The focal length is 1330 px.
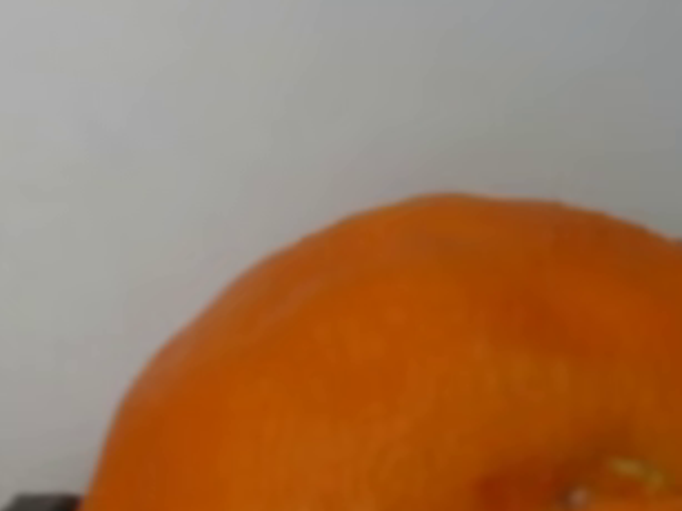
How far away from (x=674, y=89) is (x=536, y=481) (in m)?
0.069

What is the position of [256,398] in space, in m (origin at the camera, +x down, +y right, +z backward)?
(0.010, -0.006, -0.099)

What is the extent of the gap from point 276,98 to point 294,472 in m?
0.062

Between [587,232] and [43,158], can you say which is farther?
[43,158]

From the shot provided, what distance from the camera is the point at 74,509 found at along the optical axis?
116 millimetres

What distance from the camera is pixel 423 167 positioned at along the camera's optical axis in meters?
0.148

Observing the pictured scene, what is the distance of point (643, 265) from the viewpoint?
0.106 meters

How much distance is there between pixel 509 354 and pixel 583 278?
0.035 feet

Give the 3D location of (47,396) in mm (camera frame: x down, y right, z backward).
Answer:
(15, -30, -144)

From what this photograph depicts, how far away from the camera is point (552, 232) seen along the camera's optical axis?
10.9 cm

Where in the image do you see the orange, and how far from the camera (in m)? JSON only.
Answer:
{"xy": [507, 474], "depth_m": 0.094}

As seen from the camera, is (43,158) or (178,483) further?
(43,158)

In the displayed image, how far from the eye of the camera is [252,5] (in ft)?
0.481

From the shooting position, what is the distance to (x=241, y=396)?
0.326ft

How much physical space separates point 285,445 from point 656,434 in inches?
1.05

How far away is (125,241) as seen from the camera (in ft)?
0.477

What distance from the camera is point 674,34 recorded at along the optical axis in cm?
14.9
